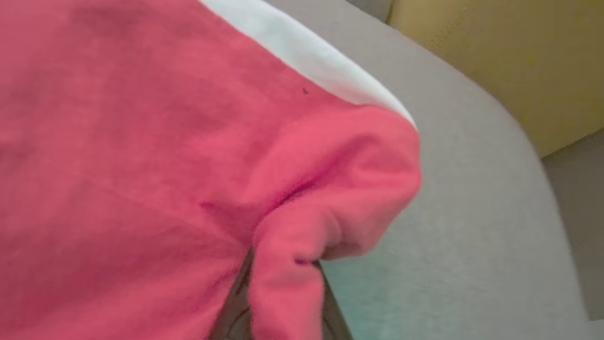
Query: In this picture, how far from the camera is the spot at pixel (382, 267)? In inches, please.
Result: About 5.6 in.
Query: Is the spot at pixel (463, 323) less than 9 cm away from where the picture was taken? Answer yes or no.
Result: No.
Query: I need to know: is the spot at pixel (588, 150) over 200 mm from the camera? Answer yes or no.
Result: Yes.
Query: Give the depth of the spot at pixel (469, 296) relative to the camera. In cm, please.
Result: About 16.0 cm.
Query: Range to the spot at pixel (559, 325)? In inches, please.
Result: About 7.3 in.
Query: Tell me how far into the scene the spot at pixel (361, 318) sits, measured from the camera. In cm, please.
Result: About 12.5 cm.
